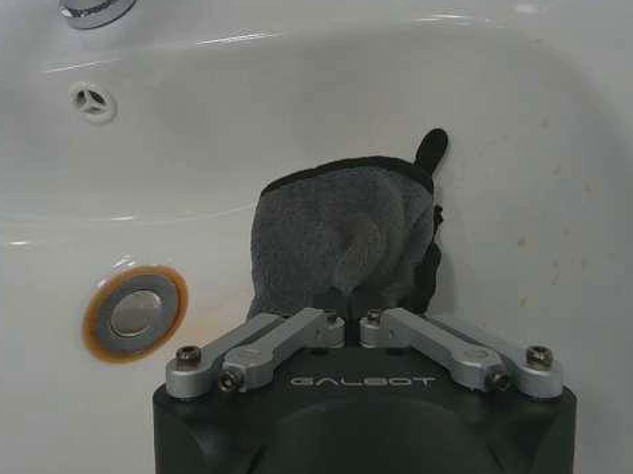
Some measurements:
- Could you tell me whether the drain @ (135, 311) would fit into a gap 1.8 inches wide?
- nope
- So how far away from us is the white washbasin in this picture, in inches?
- 8.6 inches
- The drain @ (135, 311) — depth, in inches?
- 13.2 inches
